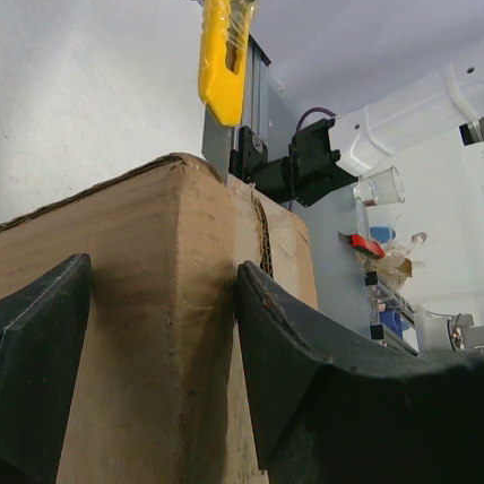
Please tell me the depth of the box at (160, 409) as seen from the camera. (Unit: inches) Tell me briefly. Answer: Looks like 4.4in.
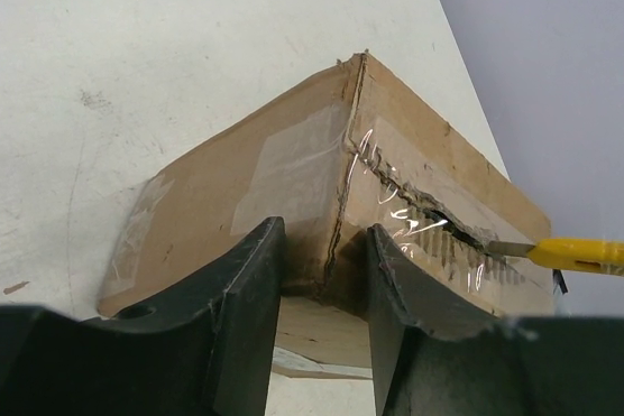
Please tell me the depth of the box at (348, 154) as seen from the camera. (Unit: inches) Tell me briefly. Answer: Looks like 6.0in.
